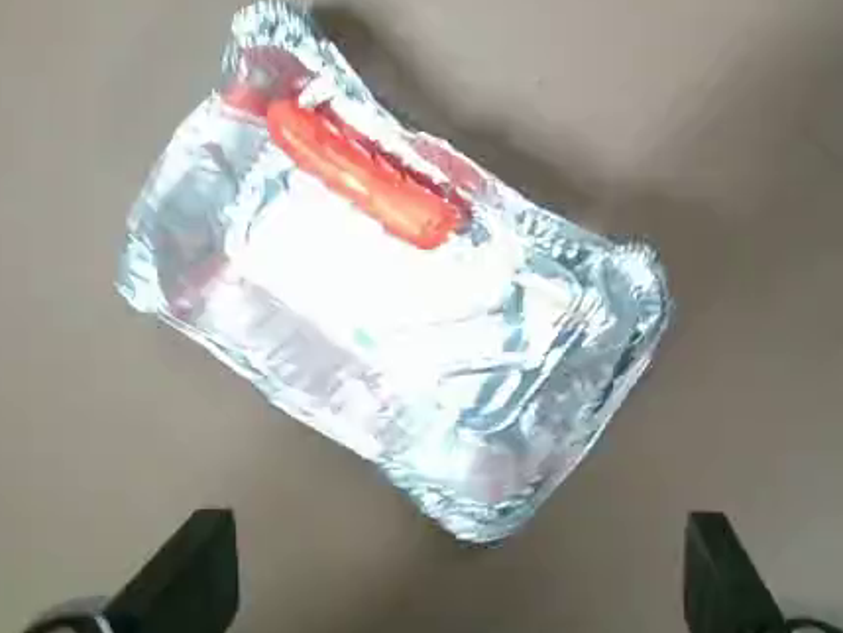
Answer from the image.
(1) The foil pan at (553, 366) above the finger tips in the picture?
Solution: Yes.
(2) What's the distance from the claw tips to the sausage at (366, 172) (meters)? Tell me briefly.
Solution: The sausage at (366, 172) lies roughly 0.212 m from the fingertips.
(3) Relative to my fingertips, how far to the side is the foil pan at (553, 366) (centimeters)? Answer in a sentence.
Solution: Compared with the fingertips, the foil pan at (553, 366) sits off to the side by 2.6 cm right.
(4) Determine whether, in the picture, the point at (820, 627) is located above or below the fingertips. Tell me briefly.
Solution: The point at (820, 627) appears below the fingertips in the picture.
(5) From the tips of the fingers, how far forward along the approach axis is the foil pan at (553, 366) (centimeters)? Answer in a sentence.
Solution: Moving straight along its axis, the tool tip reaches the level of the foil pan at (553, 366) after 19.4 cm.
